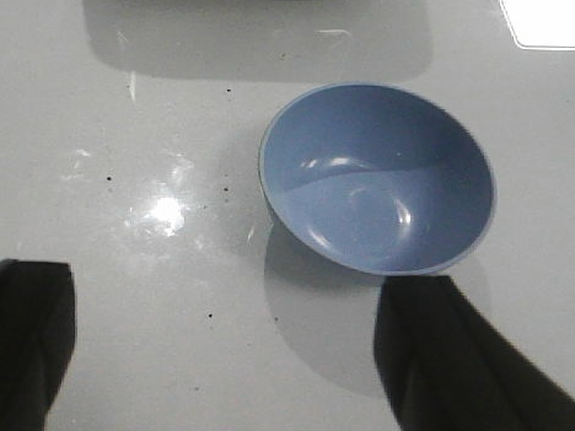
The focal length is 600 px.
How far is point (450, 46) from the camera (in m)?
0.49
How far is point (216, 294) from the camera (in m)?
0.35
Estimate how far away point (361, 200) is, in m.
0.39
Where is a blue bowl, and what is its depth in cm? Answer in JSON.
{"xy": [372, 176], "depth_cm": 40.2}
